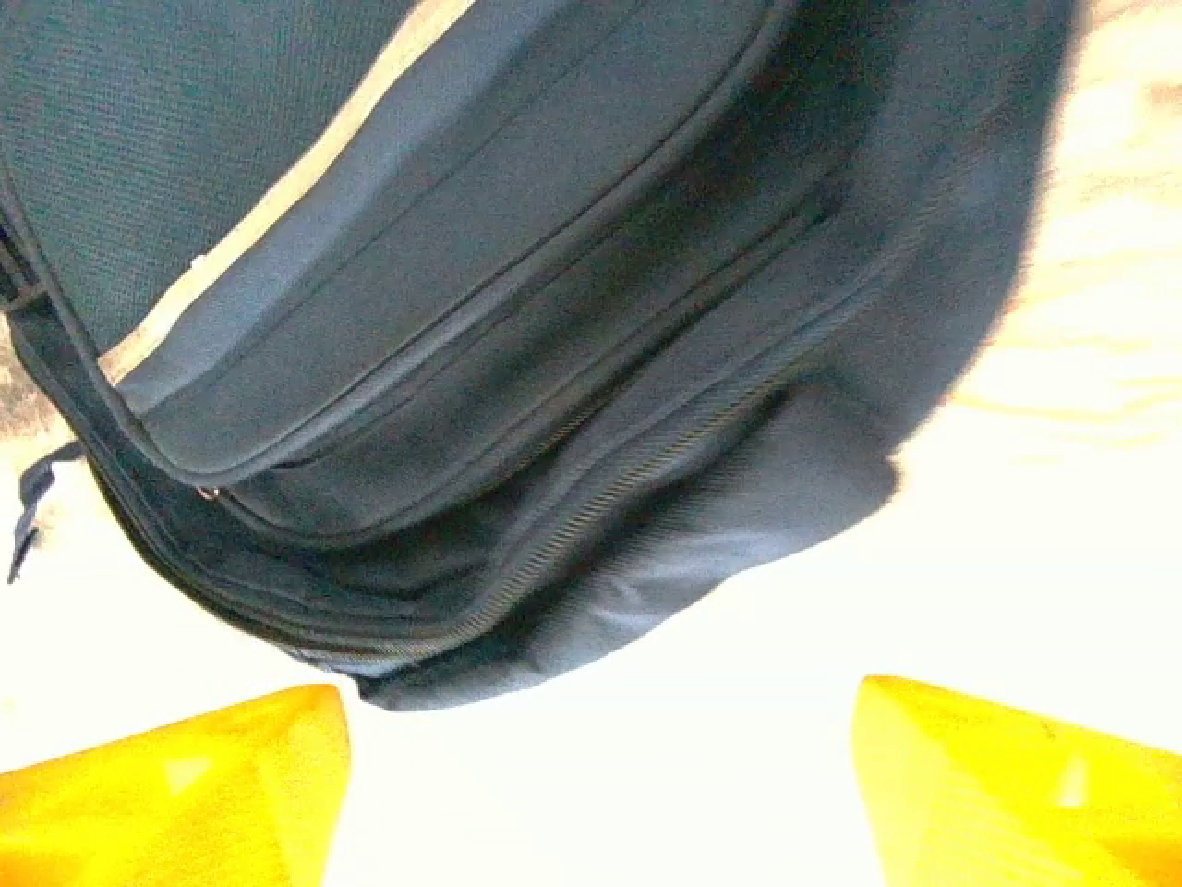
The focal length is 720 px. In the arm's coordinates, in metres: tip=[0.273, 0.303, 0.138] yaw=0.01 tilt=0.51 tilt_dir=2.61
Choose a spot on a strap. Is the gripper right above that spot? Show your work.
Strap: pixel (39, 475)
Where the gripper would land: (736, 557)
Gap right in the image ≈ -0.344 m
Gap up in the image ≈ -0.019 m (measured in the arm's xy plane; from this camera angle, the point appears above the landing spot)
Image right, in the arm's axes = (cos(yaw), sin(yaw)) = (cos(0.01), sin(0.01)) = (1.000, 0.010)
Image up, in the arm's axes = (-sin(yaw), cos(yaw)) = (-0.010, 1.000)
Move = gap right × image right + gap up × image up = -0.344 × (1.000, 0.010) + (-0.019) × (-0.010, 1.000) = (-0.344, -0.022) m
Goal = tip + move = (0.273, 0.303) + (-0.344, -0.022) = (-0.071, 0.281) m
Distance to move = √((-0.344)² + (-0.022)²) = 0.345 m
Lined up (within 0.02 m)? 0.345 ≥ 0.02, so no
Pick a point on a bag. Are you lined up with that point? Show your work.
Bag: pixel (449, 352)
Where the gripper would land: (736, 557)
Gap right in the image ≈ -0.067 m
Gap up in the image ≈ 0.043 m
Image right, in the arm's axes = (cos(yaw), sin(yaw)) = (cos(0.01), sin(0.01)) = (1.000, 0.010)
Image up, in the arm's axes = (-sin(yaw), cos(yaw)) = (-0.010, 1.000)
Move = gap right × image right + gap up × image up = -0.067 × (1.000, 0.010) + 0.043 × (-0.010, 1.000) = (-0.067, 0.042) m
Goal = tip + move = (0.273, 0.303) + (-0.067, 0.042) = (0.206, 0.345) m
Distance to move = √((-0.067)² + 0.042²) = 0.079 m
Lined up (within 0.02 m)? 0.079 ≥ 0.02, so no
